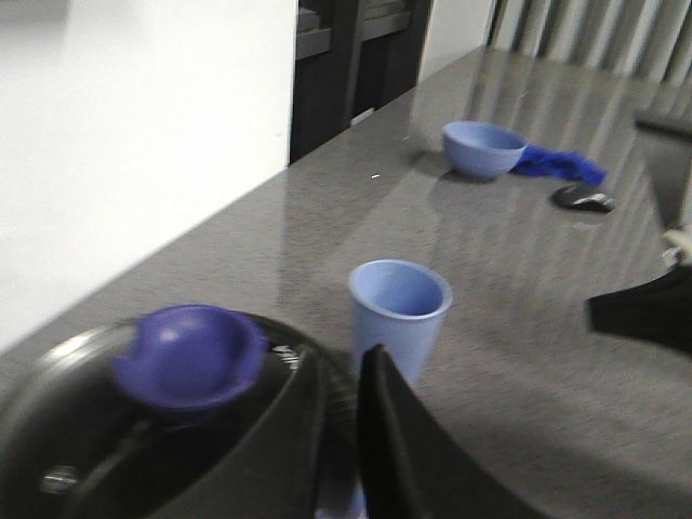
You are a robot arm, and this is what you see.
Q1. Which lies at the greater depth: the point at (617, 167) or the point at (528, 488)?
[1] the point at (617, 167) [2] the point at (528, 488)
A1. [1]

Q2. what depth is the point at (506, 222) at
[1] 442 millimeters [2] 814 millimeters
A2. [2]

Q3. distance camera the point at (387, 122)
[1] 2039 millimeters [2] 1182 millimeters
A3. [2]

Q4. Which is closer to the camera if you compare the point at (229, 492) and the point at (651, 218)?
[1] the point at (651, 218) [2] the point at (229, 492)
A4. [2]

